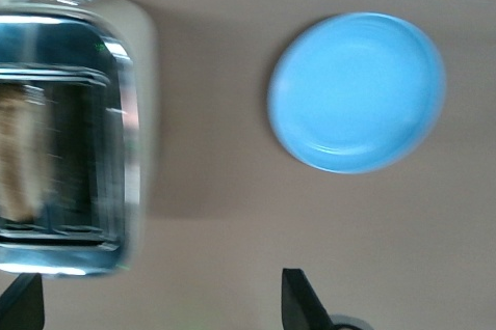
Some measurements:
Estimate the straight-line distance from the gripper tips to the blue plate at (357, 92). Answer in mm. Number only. 403
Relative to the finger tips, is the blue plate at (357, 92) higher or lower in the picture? higher
